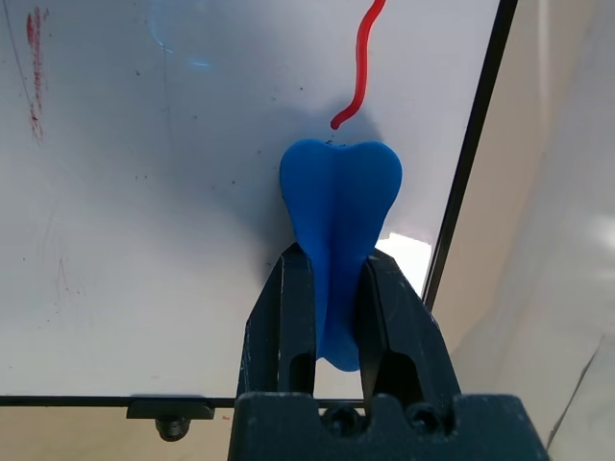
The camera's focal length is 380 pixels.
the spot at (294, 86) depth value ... 5 inches
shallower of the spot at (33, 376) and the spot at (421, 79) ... the spot at (421, 79)
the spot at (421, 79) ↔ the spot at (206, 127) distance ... 3 inches
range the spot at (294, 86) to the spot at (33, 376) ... 6 inches
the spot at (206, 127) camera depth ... 5 inches
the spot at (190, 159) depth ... 5 inches
